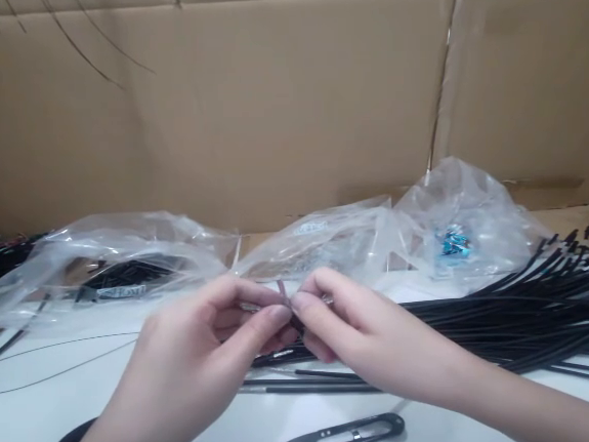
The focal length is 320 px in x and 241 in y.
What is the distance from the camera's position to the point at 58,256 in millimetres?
360

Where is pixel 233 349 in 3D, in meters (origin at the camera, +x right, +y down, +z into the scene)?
(-0.030, 0.086, 0.162)

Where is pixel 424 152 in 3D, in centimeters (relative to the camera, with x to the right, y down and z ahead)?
(22.2, -15.3, 54.7)

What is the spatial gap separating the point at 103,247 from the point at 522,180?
2.259ft

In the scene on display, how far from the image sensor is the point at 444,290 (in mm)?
420

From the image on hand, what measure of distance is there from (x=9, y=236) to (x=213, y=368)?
69.7 cm

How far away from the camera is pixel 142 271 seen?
0.505 m

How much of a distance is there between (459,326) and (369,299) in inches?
9.43

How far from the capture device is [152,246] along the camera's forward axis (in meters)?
0.386

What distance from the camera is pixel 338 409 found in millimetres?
281

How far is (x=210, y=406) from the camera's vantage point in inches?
5.79

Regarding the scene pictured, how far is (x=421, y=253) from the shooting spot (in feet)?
1.484

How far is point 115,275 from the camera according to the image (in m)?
0.499

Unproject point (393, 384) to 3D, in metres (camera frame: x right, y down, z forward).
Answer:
(0.047, 0.102, 0.150)

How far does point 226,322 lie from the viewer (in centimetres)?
20.2
